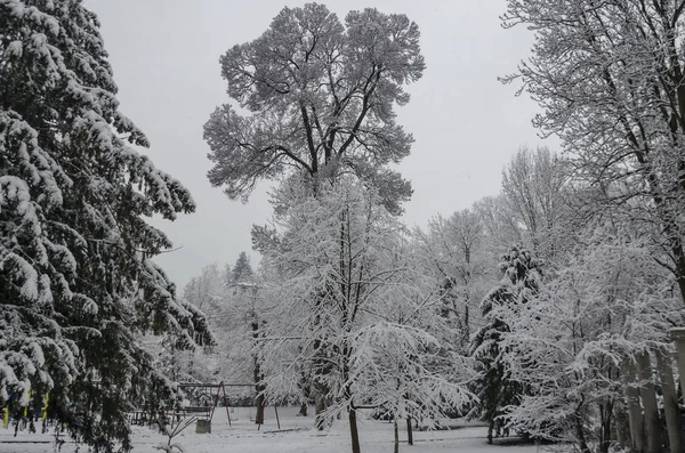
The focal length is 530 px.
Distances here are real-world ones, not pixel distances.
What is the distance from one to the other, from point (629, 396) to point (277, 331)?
810 centimetres

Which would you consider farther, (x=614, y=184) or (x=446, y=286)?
(x=446, y=286)

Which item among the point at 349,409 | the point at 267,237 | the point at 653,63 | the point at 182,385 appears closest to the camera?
the point at 653,63

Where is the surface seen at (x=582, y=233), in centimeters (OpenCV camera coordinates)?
(527, 15, 1171)

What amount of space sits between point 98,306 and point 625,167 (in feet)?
31.8

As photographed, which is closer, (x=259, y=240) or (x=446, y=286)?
(x=259, y=240)

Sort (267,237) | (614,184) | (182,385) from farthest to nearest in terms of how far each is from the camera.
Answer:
(182,385) > (267,237) > (614,184)

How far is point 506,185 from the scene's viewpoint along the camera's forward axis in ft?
86.0

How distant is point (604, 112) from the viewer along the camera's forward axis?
9.28 metres

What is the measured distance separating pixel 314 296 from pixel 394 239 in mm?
2169

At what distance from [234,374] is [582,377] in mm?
24155

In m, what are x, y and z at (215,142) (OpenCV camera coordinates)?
(-4.08, -2.70, 17.11)

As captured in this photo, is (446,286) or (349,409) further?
(446,286)

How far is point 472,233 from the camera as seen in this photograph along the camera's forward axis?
96.8 feet

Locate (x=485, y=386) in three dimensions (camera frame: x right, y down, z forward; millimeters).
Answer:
(4645, 5182, 17328)

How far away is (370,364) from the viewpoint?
968 centimetres

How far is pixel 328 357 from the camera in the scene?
1050 cm

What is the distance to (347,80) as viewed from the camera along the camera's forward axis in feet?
58.9

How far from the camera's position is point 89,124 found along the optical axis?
6.95 m

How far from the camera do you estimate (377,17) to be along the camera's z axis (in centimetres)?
1714

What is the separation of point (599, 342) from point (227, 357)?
2490cm

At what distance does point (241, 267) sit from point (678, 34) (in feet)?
212

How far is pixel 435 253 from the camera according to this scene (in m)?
28.4
